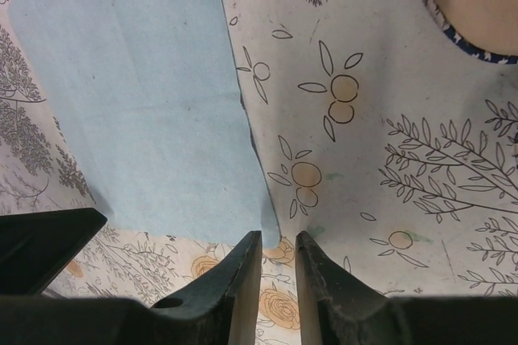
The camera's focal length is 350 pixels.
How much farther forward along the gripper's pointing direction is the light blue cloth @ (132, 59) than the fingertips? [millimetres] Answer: around 63 mm
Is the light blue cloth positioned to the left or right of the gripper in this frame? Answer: left
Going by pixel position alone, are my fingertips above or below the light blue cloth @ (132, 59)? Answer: below
